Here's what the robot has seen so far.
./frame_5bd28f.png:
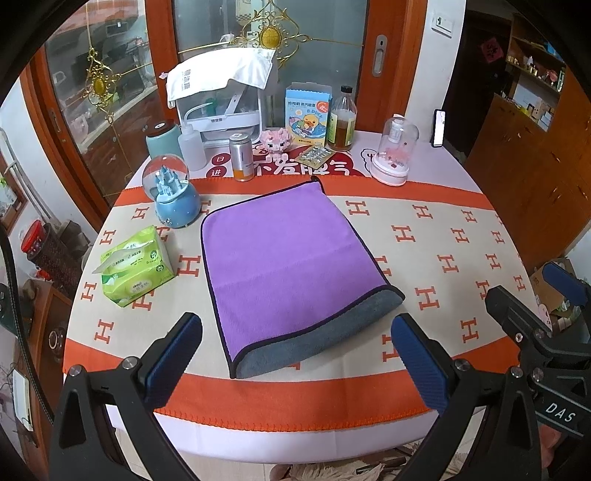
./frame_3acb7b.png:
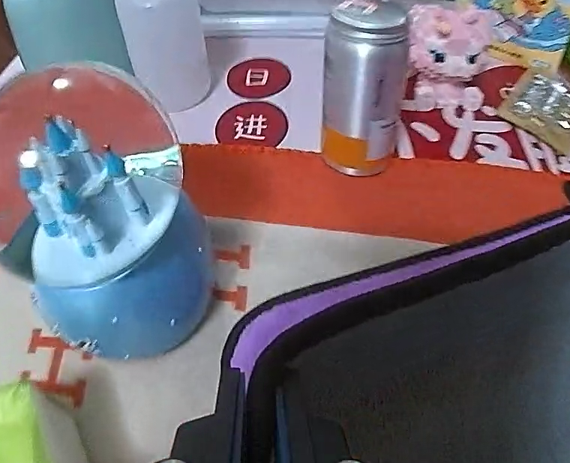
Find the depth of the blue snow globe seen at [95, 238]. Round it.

0.19m

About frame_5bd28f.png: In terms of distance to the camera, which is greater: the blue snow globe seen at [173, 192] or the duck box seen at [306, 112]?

The duck box

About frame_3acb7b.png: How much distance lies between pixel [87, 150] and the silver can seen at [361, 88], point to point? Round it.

0.16m

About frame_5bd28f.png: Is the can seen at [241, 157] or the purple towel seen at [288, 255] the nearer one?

The purple towel

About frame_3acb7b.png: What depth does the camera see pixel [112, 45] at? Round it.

0.34m

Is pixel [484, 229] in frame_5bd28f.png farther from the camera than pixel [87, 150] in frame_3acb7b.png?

Yes

